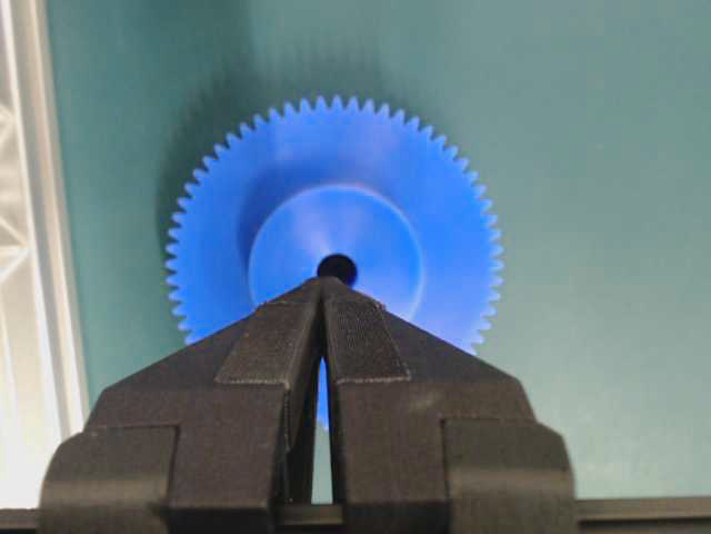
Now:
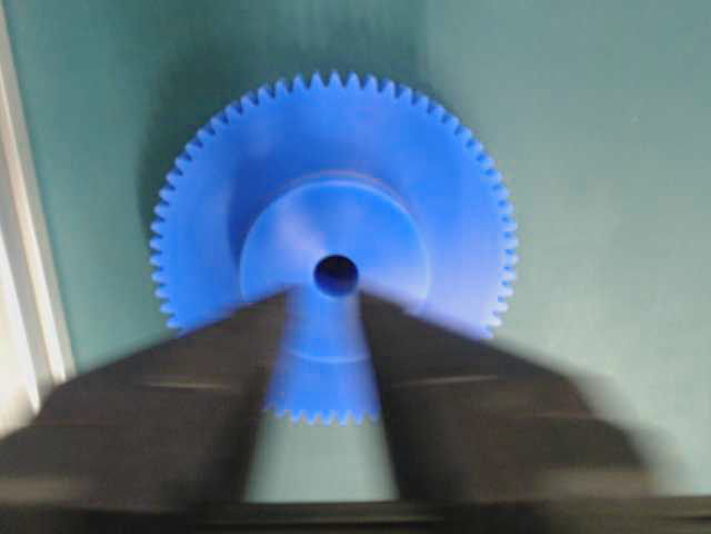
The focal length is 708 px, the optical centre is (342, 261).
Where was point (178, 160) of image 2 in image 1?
[195, 172]
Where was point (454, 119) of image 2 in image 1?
[442, 137]
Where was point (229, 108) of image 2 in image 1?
[243, 126]
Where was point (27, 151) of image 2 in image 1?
[58, 165]
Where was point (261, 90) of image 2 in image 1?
[272, 110]
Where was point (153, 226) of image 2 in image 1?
[170, 232]
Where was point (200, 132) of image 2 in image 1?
[216, 147]
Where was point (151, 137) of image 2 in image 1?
[171, 157]
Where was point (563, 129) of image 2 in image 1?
[538, 155]
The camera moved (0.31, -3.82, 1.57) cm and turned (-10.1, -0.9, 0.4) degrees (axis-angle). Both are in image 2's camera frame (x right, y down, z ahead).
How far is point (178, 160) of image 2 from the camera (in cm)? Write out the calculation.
In image 1: (195, 172)
Lens distortion: small
Corrected for the turn = (195, 172) rotated by (10.1, 0.9, -0.4) degrees = (200, 43)
Shift in y = 43 − 160 = -117 px
Pixels from centre = 43 − 261 = -218 px
Depth = (focal length × move down − pixels from centre × move ahead) ÷ shift = (708 × (-3.82) − (-218) × 1.57) ÷ (-117) = (-2704.56 − (-342.26)) ÷ (-117) = -2362.3 ÷ (-117) = 20.2 cm
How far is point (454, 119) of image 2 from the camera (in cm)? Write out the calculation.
In image 1: (442, 137)
Lens distortion: small
Corrected for the turn = (442, 137) rotated by (10.1, 0.9, -0.4) degrees = (457, 2)
Shift in y = 2 − 119 = -117 px
Pixels from centre = 2 − 261 = -259 px
Depth = (focal length × move down − pixels from centre × move ahead) ÷ shift = (708 × (-3.82) − (-259) × 1.57) ÷ (-117) = (-2704.56 − (-406.63)) ÷ (-117) = -2297.93 ÷ (-117) = 19.6 cm
